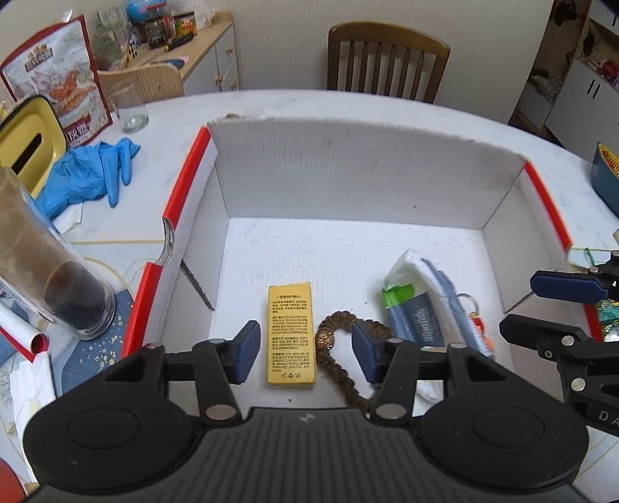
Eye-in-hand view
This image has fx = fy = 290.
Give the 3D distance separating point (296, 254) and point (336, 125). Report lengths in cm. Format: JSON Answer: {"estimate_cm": 11.8}
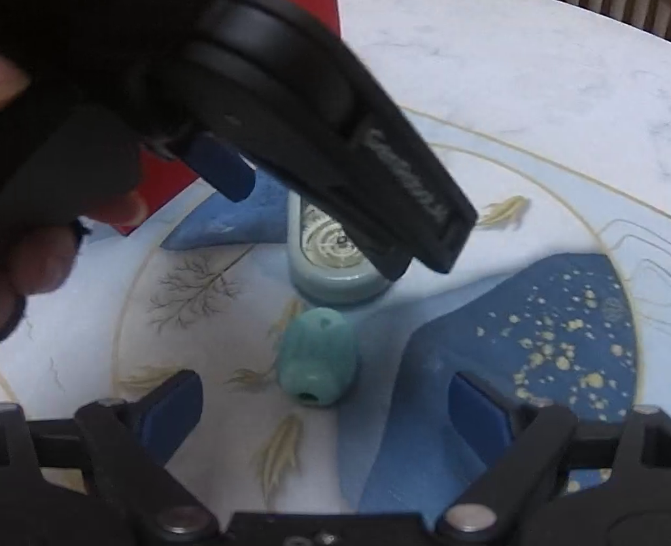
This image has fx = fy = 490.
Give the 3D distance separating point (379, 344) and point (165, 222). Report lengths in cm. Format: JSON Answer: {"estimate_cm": 14.3}
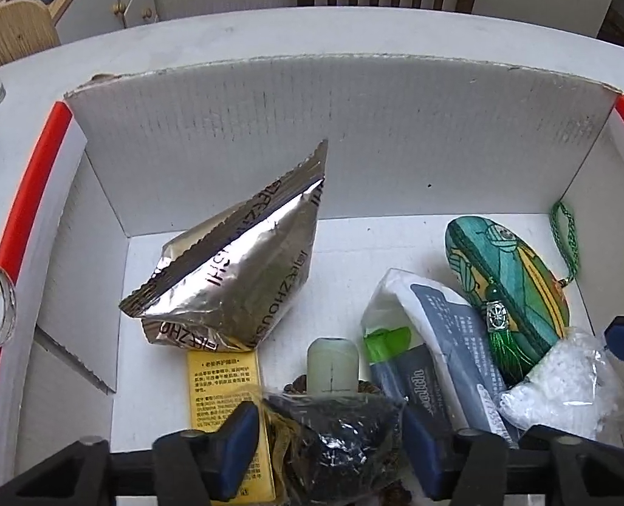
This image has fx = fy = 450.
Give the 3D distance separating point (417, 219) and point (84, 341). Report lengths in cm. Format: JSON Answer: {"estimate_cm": 19.7}
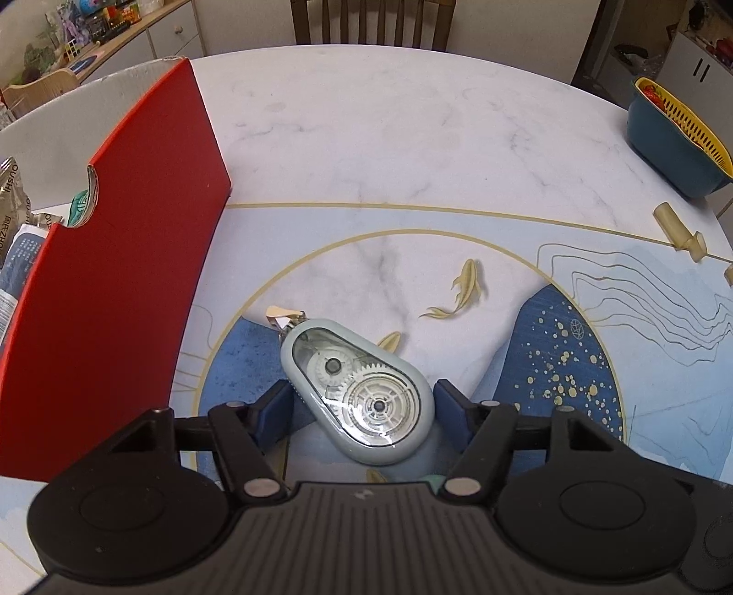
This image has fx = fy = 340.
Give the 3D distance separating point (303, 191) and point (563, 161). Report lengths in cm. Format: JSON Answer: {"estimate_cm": 23.6}
